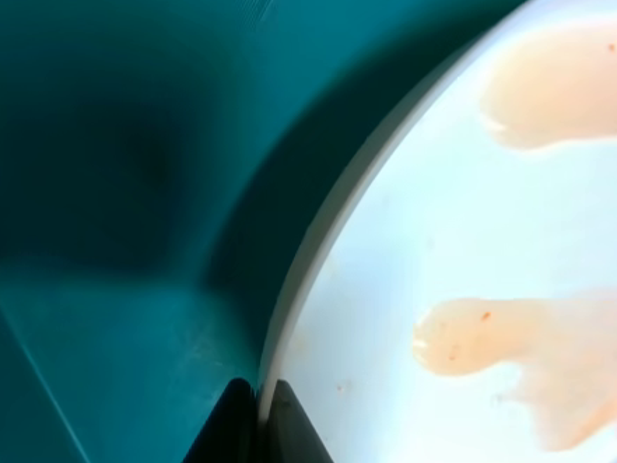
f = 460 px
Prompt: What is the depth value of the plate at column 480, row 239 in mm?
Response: 107 millimetres

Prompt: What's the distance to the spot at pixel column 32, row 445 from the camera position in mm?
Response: 108 millimetres

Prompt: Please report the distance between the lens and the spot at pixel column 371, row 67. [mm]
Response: 101 millimetres

